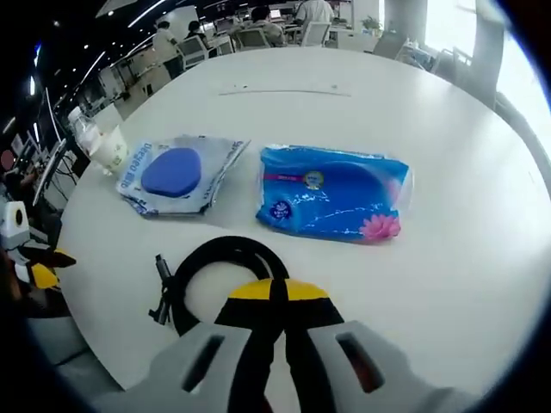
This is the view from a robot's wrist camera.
lens-to-point (262, 174) distance: 156 mm
farther target (point (365, 95), point (320, 295)): Point (365, 95)
point (392, 288) distance from viewpoint: 118 mm
